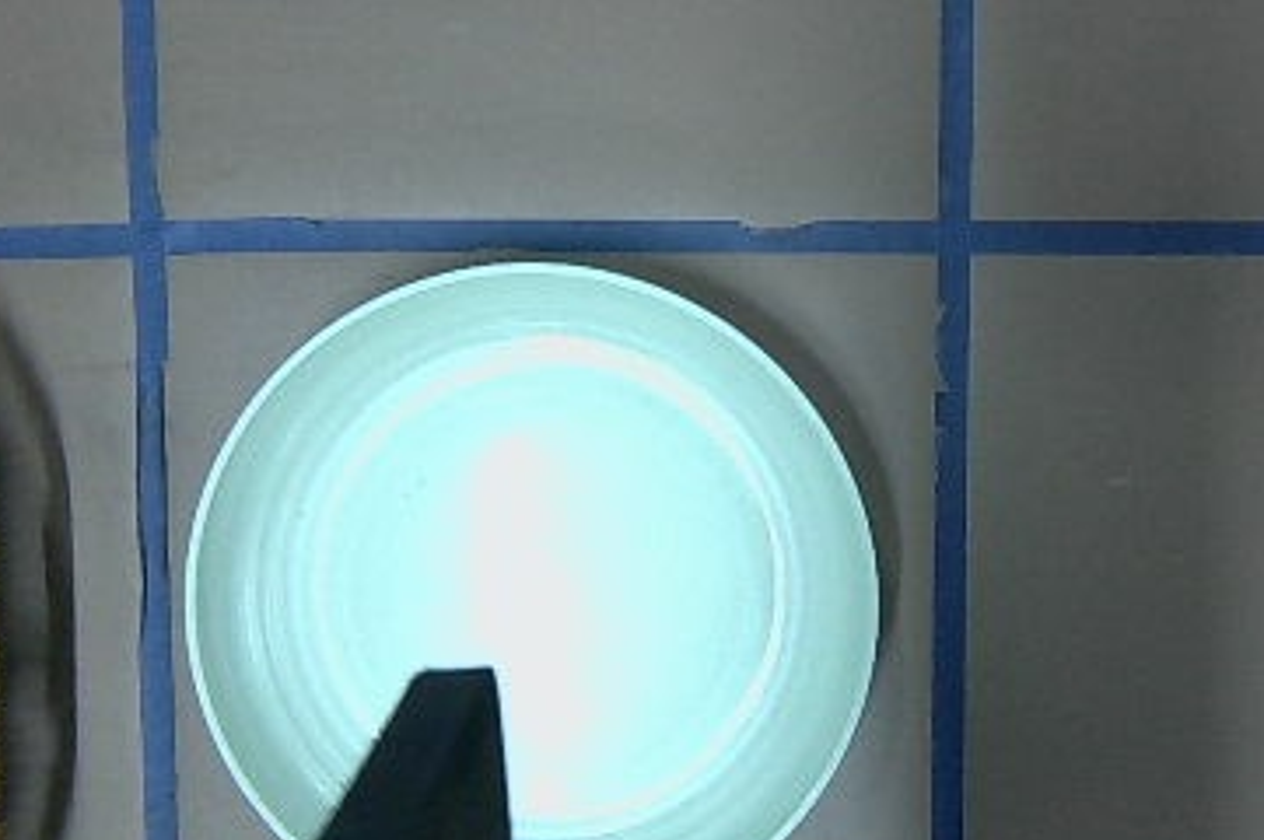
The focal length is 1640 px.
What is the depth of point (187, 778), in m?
0.49
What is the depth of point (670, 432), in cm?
48.1
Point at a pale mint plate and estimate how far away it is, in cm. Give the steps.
Location: (533, 600)
Edges: (218, 449), (851, 740)
Apparent size = √((851 - 218)² + (740 - 449)²) = 697 px
Real size ≈ 20.1 cm
Depth = focal length · real size / apparent size = 1640 · 20.1 / 697 = 47.3 cm
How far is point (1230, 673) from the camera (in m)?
0.50
